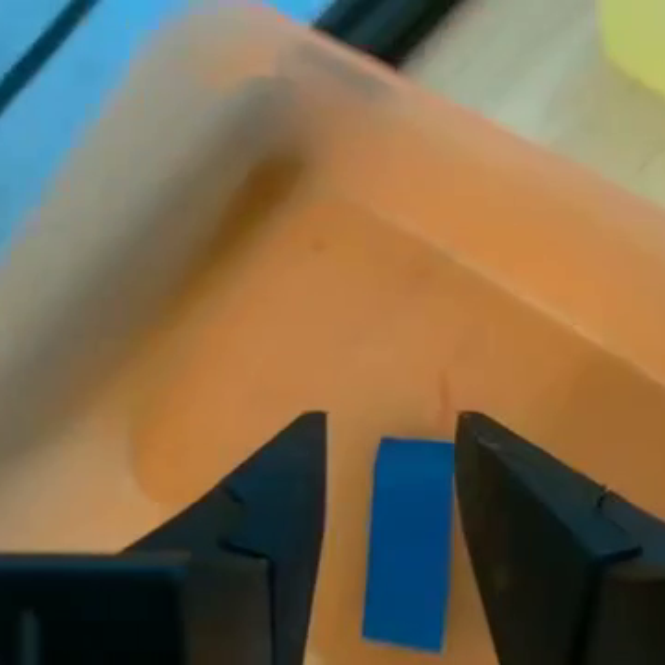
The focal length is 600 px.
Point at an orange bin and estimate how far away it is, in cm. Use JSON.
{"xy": [305, 248], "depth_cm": 17.9}
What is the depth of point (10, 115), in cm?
128.3
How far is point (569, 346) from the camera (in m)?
0.154
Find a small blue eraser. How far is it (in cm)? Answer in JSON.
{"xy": [407, 580], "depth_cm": 14.9}
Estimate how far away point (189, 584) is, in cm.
3.9
